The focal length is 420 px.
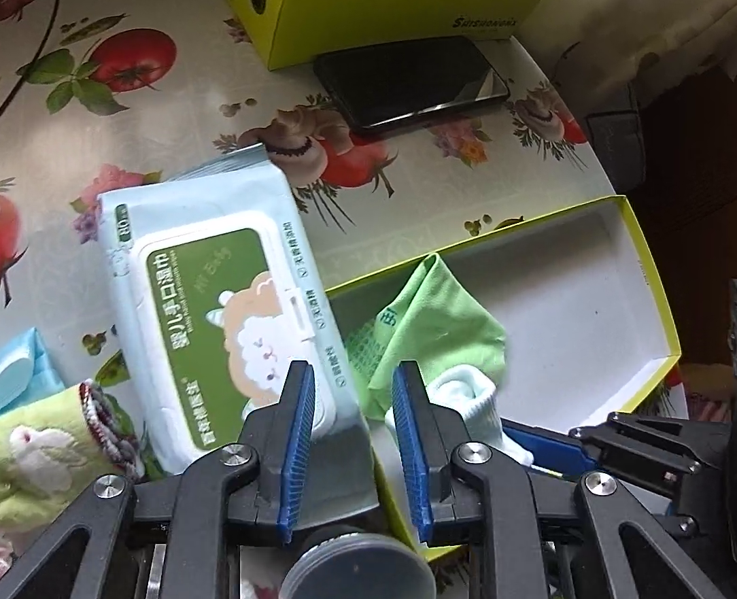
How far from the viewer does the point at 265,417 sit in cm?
9.7

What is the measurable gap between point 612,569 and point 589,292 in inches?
11.51

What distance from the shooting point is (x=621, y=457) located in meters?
0.158

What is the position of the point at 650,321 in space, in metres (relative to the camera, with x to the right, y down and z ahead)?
(0.252, 0.025, 0.312)

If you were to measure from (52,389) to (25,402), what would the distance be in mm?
17

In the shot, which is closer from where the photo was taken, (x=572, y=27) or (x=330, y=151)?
(x=330, y=151)

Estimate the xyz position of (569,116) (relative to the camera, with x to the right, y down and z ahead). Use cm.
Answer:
(20.2, -17.7, 35.2)

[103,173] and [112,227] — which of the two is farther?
[103,173]

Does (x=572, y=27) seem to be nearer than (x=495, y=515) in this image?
No

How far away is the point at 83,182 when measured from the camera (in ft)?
0.660

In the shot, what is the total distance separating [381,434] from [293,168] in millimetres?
167

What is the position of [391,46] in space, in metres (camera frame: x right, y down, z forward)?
(0.021, -0.201, 0.290)

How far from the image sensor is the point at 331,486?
179 mm

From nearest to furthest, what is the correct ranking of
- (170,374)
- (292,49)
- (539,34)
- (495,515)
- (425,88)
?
(495,515), (170,374), (292,49), (425,88), (539,34)

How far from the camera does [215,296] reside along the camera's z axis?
153mm

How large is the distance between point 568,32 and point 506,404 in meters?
0.383

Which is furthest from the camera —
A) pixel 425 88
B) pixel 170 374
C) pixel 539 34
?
pixel 539 34

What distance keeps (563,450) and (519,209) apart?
193mm

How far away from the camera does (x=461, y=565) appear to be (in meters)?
0.226

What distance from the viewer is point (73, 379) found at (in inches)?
7.04

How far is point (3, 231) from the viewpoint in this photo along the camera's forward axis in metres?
0.177

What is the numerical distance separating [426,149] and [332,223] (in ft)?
0.319

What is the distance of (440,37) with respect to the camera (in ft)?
1.023
